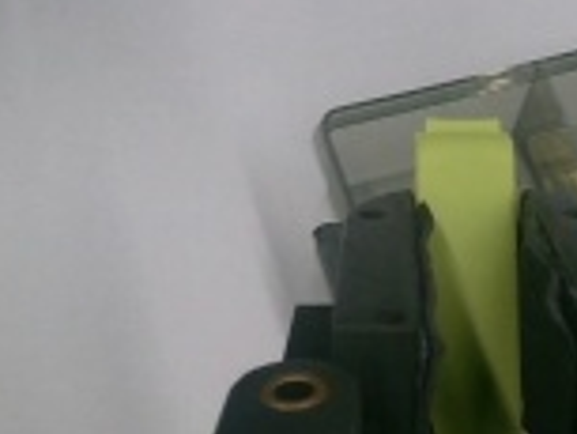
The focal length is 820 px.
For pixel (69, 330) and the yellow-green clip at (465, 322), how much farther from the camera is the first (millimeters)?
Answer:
Roughly 153 mm
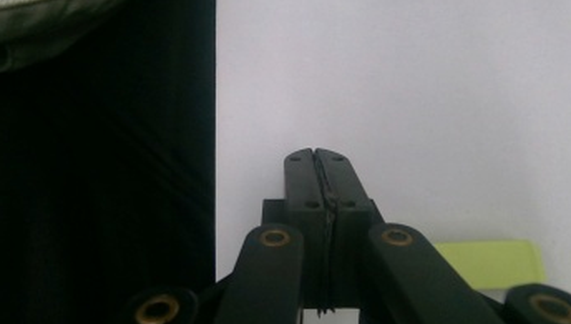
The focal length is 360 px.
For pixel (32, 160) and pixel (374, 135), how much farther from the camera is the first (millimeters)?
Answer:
Roughly 43 mm
